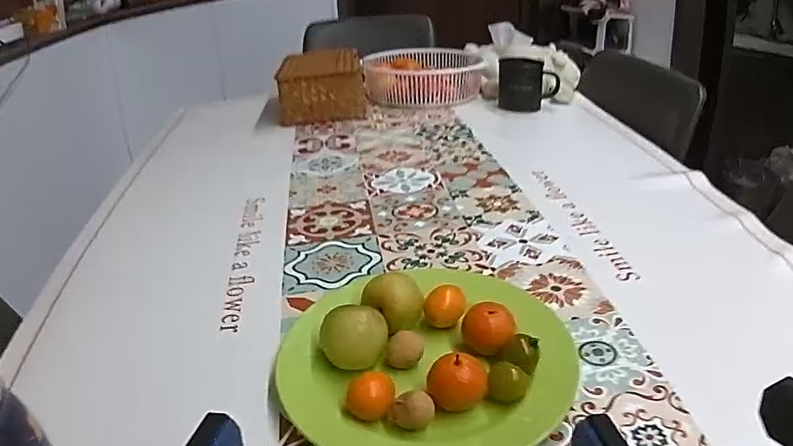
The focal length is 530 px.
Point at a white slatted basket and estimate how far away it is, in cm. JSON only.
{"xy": [448, 77], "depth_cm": 93.7}
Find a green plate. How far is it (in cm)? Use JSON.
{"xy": [467, 442], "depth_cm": 32.0}
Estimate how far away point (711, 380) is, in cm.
36.6
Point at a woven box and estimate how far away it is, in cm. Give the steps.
Location: (318, 85)
Endpoints: (278, 90), (363, 81)
Span in pixels = sqrt((363 - 278)**2 + (90 - 81)**2) = 85 px
Actual span ~ 15.1 cm
Distance = focal length * actual span / span in pixels = 530 * 15.1 / 85 = 94.2 cm
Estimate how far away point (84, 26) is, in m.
1.416
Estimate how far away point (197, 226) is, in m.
0.610
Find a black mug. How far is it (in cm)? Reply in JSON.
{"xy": [521, 77], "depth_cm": 91.3}
